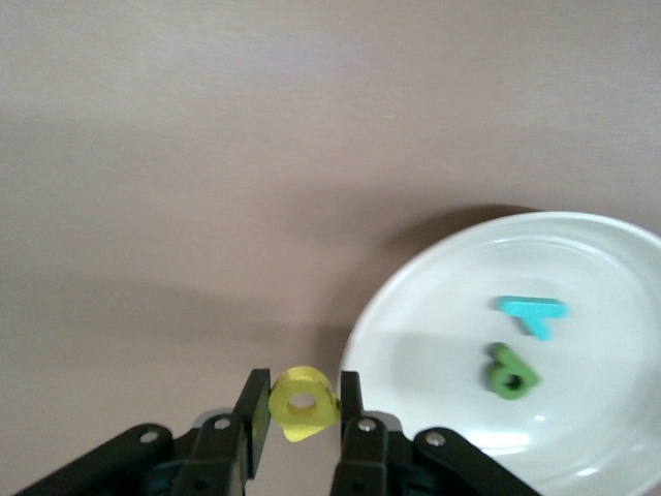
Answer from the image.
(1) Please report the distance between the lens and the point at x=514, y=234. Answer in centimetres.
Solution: The camera is 19.6 centimetres from the point at x=514, y=234.
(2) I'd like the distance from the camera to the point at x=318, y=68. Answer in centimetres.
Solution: 19.1 centimetres.
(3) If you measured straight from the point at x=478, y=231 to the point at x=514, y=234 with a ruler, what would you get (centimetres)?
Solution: Roughly 2.4 centimetres in a straight line.
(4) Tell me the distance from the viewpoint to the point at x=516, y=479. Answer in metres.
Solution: Roughly 0.094 metres from the viewpoint.
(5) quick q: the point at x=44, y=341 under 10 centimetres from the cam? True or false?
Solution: false
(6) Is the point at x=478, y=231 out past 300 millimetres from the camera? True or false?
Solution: false
